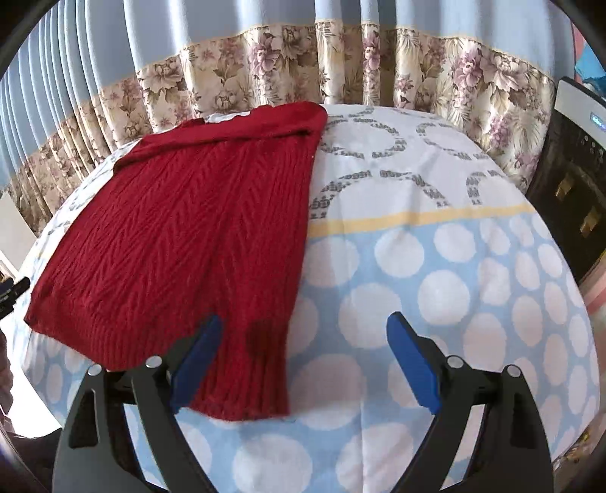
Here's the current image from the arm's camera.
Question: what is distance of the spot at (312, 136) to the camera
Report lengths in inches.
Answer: 12.8in

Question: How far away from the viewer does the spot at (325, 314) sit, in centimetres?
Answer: 15.6cm

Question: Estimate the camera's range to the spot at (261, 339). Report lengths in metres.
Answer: 0.143m

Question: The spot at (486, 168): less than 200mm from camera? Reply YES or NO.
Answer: NO

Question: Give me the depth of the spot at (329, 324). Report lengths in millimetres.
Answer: 151mm

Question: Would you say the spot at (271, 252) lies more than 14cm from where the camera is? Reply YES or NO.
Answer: YES

